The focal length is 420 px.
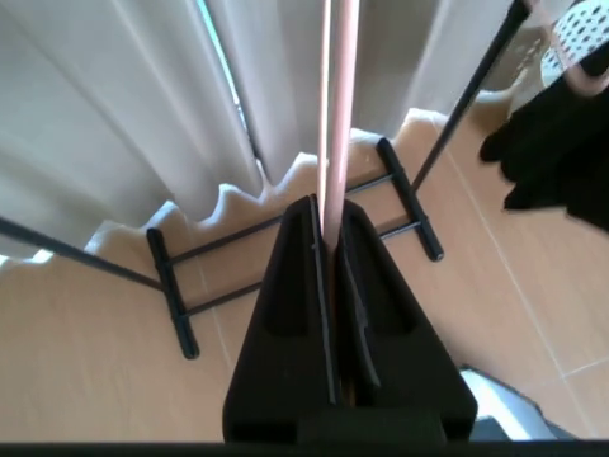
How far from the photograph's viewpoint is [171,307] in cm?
115.2

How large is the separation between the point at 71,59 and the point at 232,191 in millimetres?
702

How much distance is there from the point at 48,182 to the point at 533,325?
1.233 meters

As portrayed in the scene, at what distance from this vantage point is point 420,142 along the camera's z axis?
4.176ft

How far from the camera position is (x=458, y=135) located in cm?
127.0

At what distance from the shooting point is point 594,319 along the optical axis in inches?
42.86

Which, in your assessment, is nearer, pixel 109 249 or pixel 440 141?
pixel 440 141

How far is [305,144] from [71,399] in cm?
96.9

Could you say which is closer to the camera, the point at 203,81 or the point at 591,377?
the point at 203,81

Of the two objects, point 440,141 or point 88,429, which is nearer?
point 440,141

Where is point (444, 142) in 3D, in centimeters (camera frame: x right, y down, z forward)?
(28.5, -17.5, 84.7)

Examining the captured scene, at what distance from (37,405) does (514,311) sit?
1.332 m

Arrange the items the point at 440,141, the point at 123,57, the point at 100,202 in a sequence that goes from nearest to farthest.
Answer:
the point at 123,57 → the point at 440,141 → the point at 100,202

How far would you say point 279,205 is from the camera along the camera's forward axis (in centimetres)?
124.1

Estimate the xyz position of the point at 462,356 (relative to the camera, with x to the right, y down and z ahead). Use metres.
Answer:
(0.413, 0.334, 1.087)

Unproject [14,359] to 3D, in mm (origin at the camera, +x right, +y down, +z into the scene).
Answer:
(-841, 381, 1160)

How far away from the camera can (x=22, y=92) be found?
2.013 ft

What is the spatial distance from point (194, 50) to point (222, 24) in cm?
6.7

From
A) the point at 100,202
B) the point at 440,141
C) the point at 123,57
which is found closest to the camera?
the point at 123,57

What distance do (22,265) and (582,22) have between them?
5.530 feet

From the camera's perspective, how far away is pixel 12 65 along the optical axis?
1.853 feet

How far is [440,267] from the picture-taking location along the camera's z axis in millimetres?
1157

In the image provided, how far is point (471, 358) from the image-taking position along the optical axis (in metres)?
1.083
